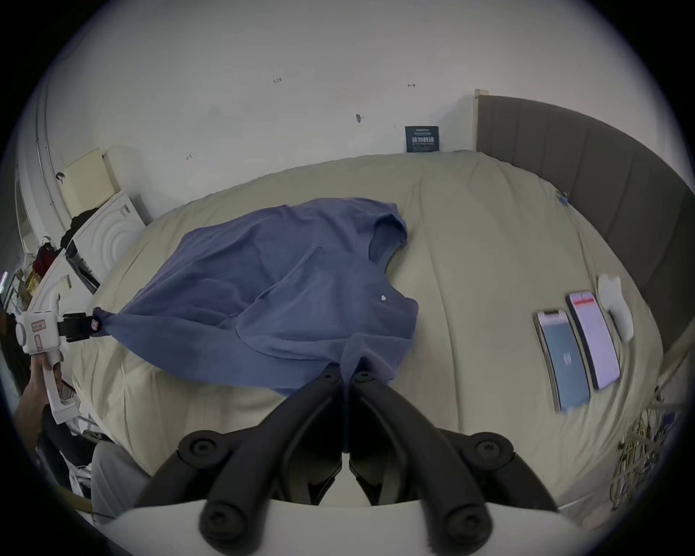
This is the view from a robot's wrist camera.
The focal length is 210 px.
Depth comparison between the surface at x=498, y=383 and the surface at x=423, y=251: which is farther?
The surface at x=423, y=251.
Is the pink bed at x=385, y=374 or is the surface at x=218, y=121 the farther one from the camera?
This photo doesn't show any pink bed.
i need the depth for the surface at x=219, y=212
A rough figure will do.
Around 0.63 m.
